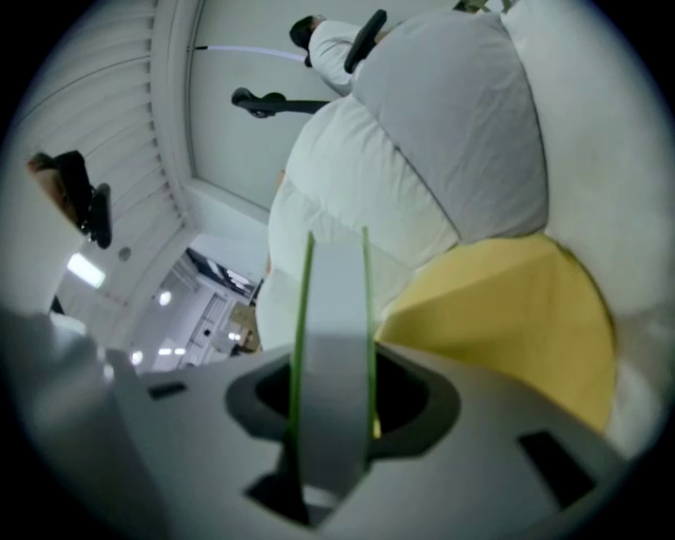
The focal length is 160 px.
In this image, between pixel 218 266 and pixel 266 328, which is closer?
pixel 266 328

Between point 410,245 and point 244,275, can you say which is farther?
point 244,275

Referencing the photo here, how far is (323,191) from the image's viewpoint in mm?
260

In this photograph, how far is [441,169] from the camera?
14.9 centimetres

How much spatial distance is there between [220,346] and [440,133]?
3.976 meters

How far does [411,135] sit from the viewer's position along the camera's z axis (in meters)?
0.148

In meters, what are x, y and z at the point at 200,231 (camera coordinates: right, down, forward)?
(-2.610, -0.628, 2.316)

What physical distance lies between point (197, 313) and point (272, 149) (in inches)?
292.45

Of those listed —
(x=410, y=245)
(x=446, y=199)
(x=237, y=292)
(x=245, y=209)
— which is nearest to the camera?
(x=446, y=199)

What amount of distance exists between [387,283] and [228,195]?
236.4 centimetres

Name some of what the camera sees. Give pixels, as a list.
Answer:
- seat [507,317]

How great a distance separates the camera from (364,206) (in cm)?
23.3

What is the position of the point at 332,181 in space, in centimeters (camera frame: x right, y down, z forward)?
(-1.6, -13.6, 23.9)

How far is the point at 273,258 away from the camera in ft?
1.255

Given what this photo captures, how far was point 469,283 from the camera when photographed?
16.6 cm

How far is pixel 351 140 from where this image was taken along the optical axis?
0.194 m

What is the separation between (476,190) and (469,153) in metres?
0.041

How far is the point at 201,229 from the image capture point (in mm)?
2252
